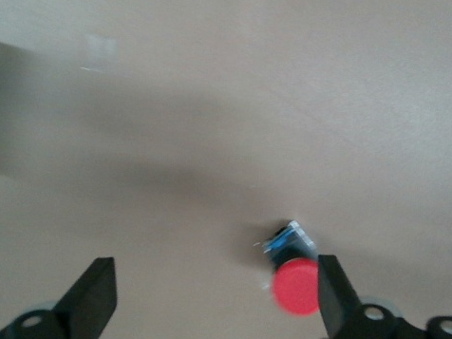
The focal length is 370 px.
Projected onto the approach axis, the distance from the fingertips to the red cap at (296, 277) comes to 7 cm.
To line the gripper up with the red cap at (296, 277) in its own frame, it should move 5 cm right and 4 cm down.
